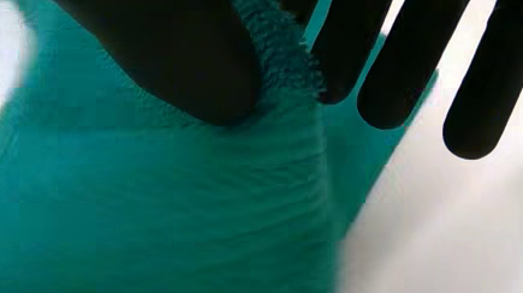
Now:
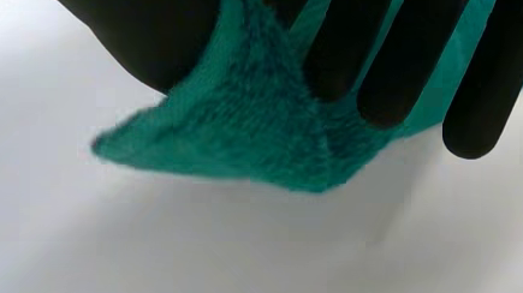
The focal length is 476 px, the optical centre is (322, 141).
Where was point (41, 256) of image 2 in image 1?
out of view
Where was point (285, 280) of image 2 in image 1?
out of view
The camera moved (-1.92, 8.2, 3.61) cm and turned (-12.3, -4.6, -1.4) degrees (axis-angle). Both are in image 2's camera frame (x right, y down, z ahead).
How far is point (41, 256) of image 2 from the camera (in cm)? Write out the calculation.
In image 1: out of view, so can't triangulate
Depth by eye ≈ 17.7 cm
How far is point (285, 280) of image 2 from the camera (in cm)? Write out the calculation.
In image 1: out of view, so can't triangulate
Depth by eye ≈ 19.3 cm
